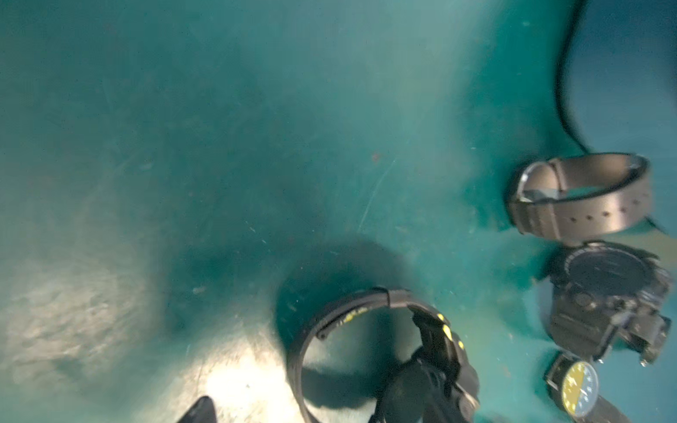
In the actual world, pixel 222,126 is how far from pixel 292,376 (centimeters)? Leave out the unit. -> 10.2
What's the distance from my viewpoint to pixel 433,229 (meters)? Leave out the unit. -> 0.161
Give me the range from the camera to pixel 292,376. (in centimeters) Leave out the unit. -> 12.3
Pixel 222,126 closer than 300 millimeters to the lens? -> Yes
